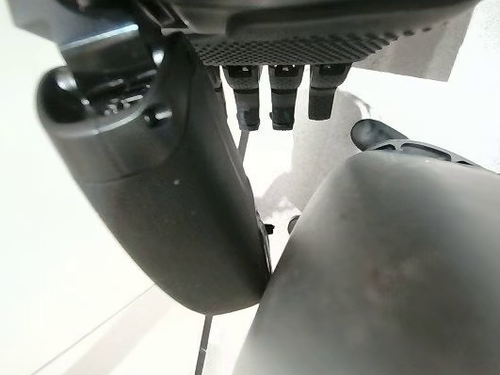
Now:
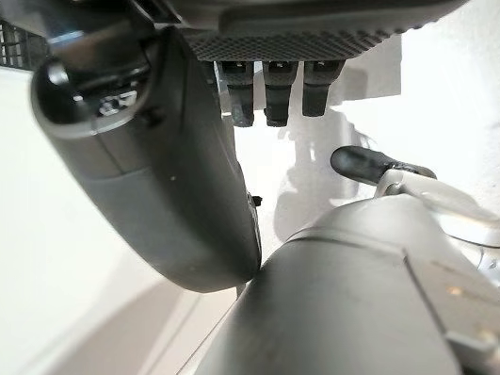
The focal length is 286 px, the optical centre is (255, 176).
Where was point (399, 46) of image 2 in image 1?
[463, 29]
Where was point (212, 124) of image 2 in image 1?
on the gripper
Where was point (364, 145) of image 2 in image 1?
[390, 125]
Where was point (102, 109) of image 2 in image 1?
on the gripper
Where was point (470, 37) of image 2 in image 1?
out of view
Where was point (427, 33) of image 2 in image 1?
[496, 23]
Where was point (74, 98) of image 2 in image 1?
on the gripper
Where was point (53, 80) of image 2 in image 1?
on the gripper
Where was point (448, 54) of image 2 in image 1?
out of view
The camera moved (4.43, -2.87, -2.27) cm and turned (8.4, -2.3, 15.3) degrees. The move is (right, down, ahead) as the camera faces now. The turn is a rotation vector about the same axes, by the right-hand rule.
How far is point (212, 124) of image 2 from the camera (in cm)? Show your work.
Same point in image 1: it moves with the camera, so can't triangulate
Estimated depth ≈ 6.2 cm
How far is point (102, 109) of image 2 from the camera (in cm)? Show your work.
Same point in image 1: it moves with the camera, so can't triangulate
Estimated depth ≈ 4.8 cm
